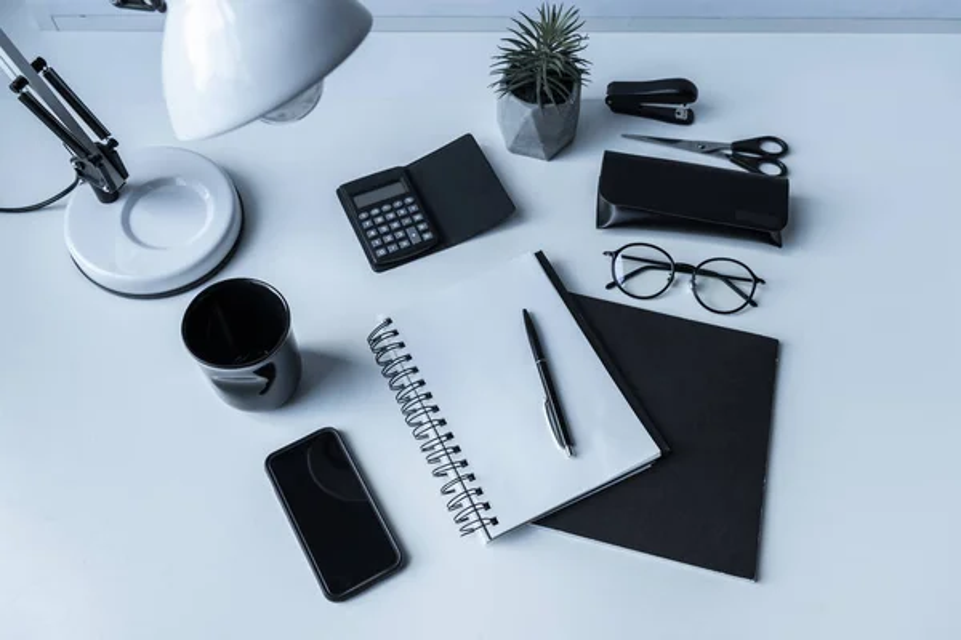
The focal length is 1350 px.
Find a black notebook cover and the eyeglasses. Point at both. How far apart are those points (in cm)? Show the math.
Black notebook cover: at (699, 439), depth ≈ 116.2 cm
Eyeglasses: at (703, 277), depth ≈ 124.9 cm
Difference across the image ≈ 14.4 cm
Depth difference = 124.9 − 116.2 = 8.7 cm
Total distance = √(difference across the image² + depth difference²) = √(14.4² + 8.7²) = 16.8 cm
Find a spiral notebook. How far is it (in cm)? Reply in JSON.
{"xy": [506, 400], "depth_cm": 117.3}
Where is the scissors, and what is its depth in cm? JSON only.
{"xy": [734, 151], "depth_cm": 132.2}
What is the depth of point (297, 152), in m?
1.32
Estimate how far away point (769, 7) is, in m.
1.41
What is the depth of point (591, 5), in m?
1.41
